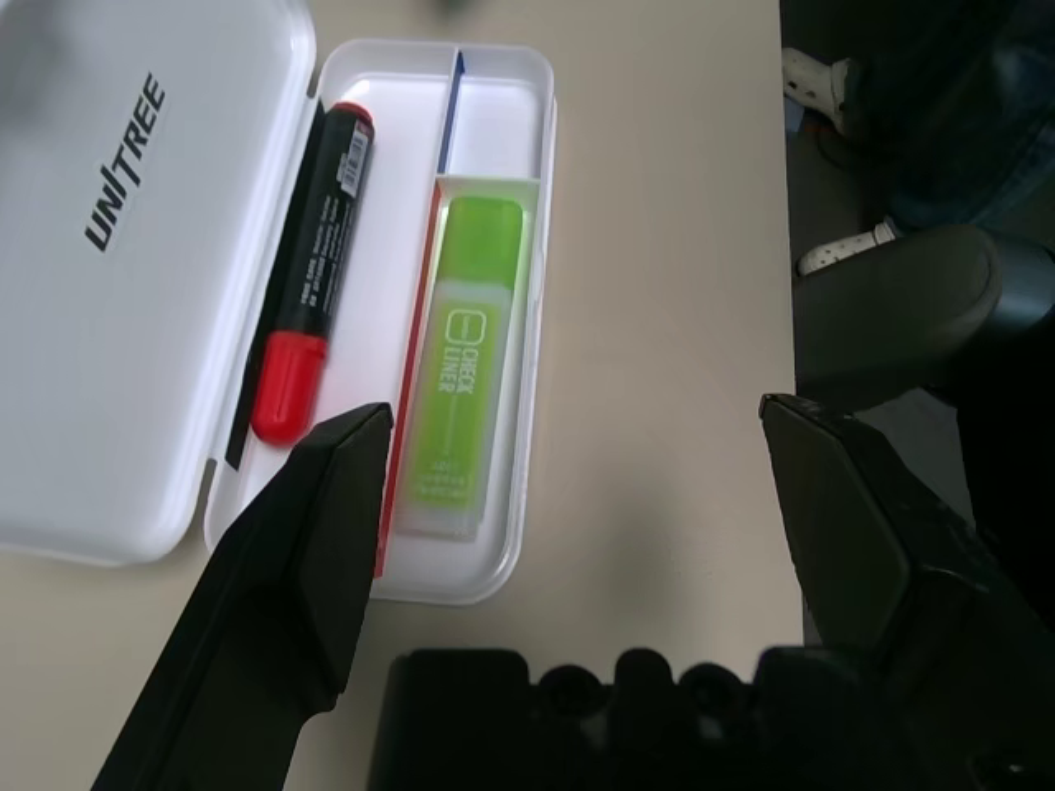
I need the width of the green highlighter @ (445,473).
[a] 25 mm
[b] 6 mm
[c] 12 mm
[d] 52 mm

a

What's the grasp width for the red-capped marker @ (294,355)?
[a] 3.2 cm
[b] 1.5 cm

b

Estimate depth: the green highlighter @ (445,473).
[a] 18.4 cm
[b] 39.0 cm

a

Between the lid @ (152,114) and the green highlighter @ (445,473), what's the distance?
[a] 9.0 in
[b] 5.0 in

b

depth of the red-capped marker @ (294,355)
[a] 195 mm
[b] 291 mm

a

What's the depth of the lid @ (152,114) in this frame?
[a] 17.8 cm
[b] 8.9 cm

a

